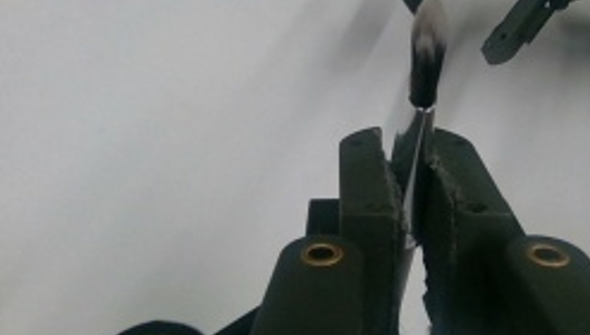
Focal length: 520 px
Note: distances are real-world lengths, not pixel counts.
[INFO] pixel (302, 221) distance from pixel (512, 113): 163mm
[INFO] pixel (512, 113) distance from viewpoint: 331mm
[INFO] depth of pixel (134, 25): 343mm
